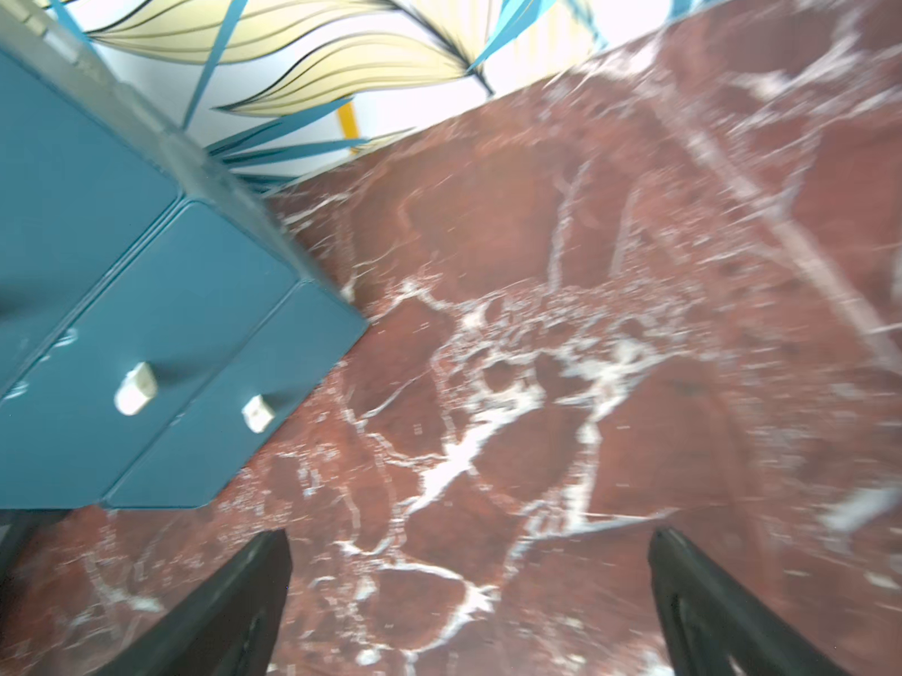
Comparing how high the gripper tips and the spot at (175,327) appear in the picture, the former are lower.
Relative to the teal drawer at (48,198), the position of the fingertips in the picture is lower.
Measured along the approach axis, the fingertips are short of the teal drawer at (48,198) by 0.085 m.
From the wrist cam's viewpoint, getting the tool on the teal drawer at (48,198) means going up.
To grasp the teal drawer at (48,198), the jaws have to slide left.
